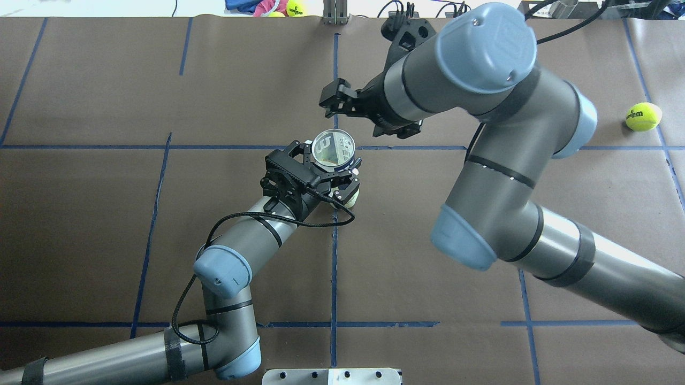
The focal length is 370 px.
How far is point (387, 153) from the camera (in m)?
0.893
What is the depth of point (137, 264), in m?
0.795
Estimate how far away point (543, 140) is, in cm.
37.0
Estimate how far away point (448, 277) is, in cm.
79.2
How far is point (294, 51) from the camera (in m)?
0.993
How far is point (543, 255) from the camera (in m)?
0.394
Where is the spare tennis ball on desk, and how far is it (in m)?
(294, 8), 1.123 m
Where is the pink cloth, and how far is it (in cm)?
(265, 6), 116.0 cm
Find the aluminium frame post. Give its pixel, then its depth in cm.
(335, 12), 99.2 cm
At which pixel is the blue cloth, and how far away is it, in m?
(246, 7), 1.171 m
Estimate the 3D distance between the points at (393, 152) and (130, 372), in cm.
65.6
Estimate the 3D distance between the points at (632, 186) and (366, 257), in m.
0.638
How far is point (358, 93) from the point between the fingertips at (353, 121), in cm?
10.7
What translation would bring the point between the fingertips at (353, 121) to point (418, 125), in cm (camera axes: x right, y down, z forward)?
9.2, 2.1, -7.4
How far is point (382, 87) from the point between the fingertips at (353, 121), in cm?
16.4
